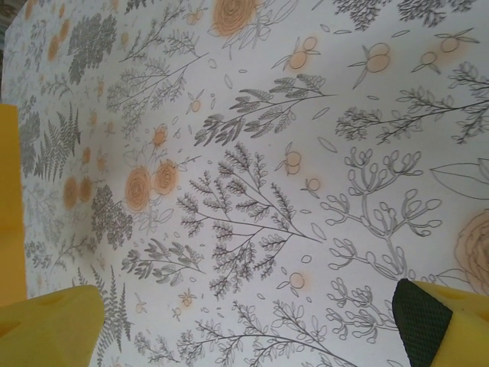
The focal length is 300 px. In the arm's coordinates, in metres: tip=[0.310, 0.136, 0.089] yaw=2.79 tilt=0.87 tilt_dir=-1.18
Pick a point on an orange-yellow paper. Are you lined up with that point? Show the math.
Orange-yellow paper: pixel (12, 263)
Spot straight below the gripper: (343, 269)
Gap right in the picture ≈ -0.241 m
Gap up in the picture ≈ -0.002 m
Picture right, in the arm's axes = (cos(yaw), sin(yaw)) = (cos(2.79), sin(2.79)) = (-0.939, 0.344)
Picture up, in the arm's axes = (-sin(yaw), cos(yaw)) = (-0.344, -0.939)
Move = gap right · picture right + gap up · picture up = -0.241 · (-0.939, 0.344) + (-0.002) · (-0.344, -0.939) = (0.227, -0.081) m
Goal = tip + move = (0.310, 0.136) + (0.227, -0.081) = (0.537, 0.055) m
Length of the move = √(0.227² + (-0.081)²) = 0.241 m
Lined up (within 0.02 m)? 0.241 ≥ 0.02, so no
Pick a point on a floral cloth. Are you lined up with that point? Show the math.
Floral cloth: pixel (243, 166)
Spot straight below the gripper: (343, 269)
Gap right in the picture ≈ -0.063 m
Gap up in the picture ≈ 0.063 m
Picture right, in the arm's axes = (cos(yaw), sin(yaw)) = (cos(2.79), sin(2.79)) = (-0.939, 0.344)
Picture up, in the arm's axes = (-sin(yaw), cos(yaw)) = (-0.344, -0.939)
Move = gap right · picture right + gap up · picture up = -0.063 · (-0.939, 0.344) + 0.063 · (-0.344, -0.939) = (0.037, -0.081) m
Goal = tip + move = (0.310, 0.136) + (0.037, -0.081) = (0.347, 0.055) m
Length of the move = √(0.037² + (-0.081)²) = 0.089 m
Lined up (within 0.02 m)? 0.089 ≥ 0.02, so no
